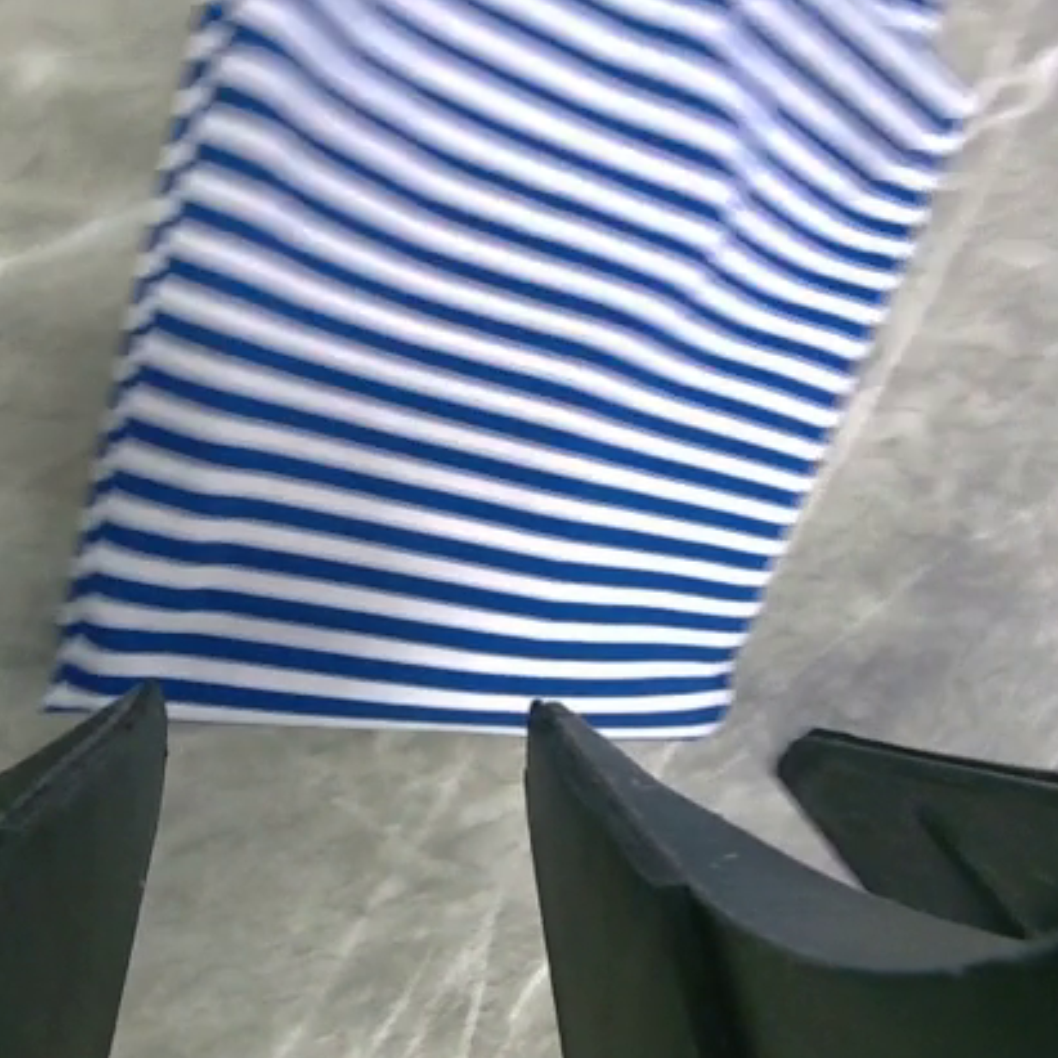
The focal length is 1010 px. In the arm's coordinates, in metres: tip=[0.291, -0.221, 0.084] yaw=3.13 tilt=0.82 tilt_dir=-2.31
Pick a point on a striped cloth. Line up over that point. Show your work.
Striped cloth: pixel (526, 258)
Going straight down, the gripper lands at: (158, 603)
Gap right in the picture ≈ 0.085 m
Gap up in the picture ≈ 0.067 m
Picture right, in the arm's axes = (cos(yaw), sin(yaw)) = (cos(3.13), sin(3.13)) = (-1.000, 0.012)
Picture up, in the arm's axes = (-sin(yaw), cos(yaw)) = (-0.012, -1.000)
Move = gap right × picture right + gap up × picture up = 0.085 × (-1.000, 0.012) + 0.067 × (-0.012, -1.000) = (-0.086, -0.066) m
Target = tip + move = (0.291, -0.221) + (-0.086, -0.066) = (0.205, -0.287) m
Distance to move = √((-0.086)² + (-0.066)²) = 0.108 m
Lined up before moving (within 0.02 m)? 0.108 ≥ 0.02, so no
